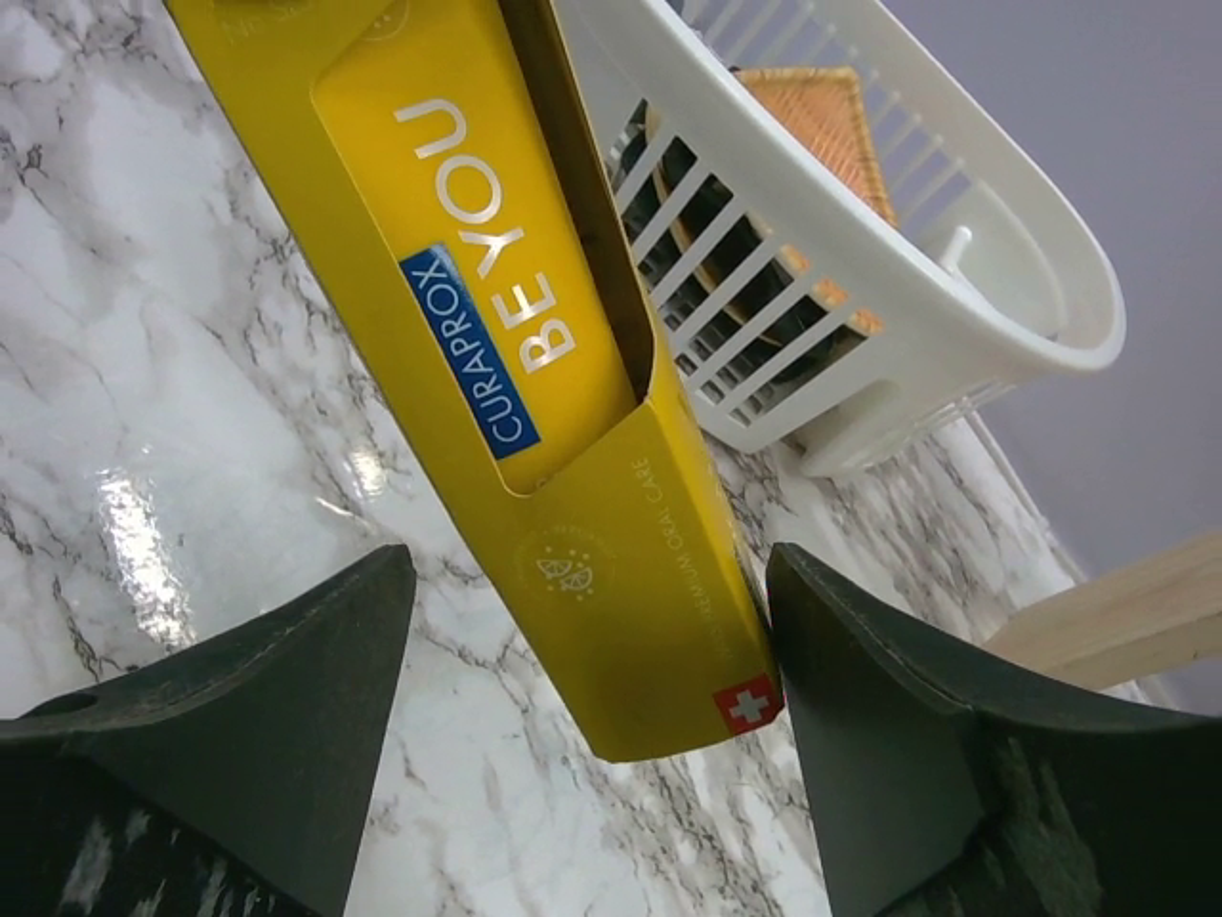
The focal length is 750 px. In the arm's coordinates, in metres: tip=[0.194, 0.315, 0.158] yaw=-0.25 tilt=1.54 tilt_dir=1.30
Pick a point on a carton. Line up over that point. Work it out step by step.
Carton: pixel (413, 132)
Spot straight below the gripper: (585, 561)
Offset right in the image ~ -0.060 m
Offset up in the image ~ 0.020 m
Image right, in the arm's axes = (cos(yaw), sin(yaw)) = (cos(-0.25), sin(-0.25)) = (0.969, -0.247)
Image up, in the arm's axes = (-sin(yaw), cos(yaw)) = (0.247, 0.969)
Move = offset right * image right + offset up * image up = -0.060 * (0.969, -0.247) + 0.020 * (0.247, 0.969) = (-0.053, 0.034) m
New position = tip + move = (0.194, 0.315) + (-0.053, 0.034) = (0.141, 0.349) m
Distance to move = sqrt((-0.053)**2 + 0.034**2) = 0.063 m
Already lined up (within 0.02 m)? 0.063 >= 0.02, so no
